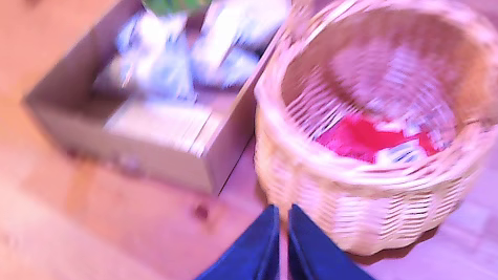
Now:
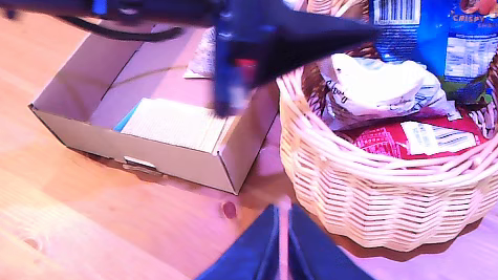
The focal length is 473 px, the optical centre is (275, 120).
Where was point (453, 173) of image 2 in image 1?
[413, 177]
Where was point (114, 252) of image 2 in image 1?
[88, 248]
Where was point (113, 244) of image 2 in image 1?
[87, 241]
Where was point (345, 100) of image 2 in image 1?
moved
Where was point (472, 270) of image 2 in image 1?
[427, 274]
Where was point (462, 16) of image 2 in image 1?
moved
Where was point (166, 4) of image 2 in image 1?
moved
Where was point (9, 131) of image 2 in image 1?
out of view
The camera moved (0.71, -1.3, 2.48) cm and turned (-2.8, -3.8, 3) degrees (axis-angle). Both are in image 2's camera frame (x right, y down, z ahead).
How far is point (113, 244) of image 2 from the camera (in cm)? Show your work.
Same point in image 1: (87, 241)
Lens distortion: small
Without the rotation = (87, 241) rotated by (2.8, 3.8, -3) degrees = (130, 223)
Shift in y = 223 - 244 = -21 px
Pixels from centre = 223 - 120 = 103 px
Depth = (focal length * move down - pixels from centre * move ahead) / shift = (473 * (-1.3) - 103 * 2.48) / (-21) = (-614.9 - 255.44) / (-21) = -870.34 / (-21) = 41.4 cm
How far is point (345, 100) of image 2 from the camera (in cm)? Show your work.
Same point in image 1: it moved, so can't triangulate
Depth ≈ 35.3 cm
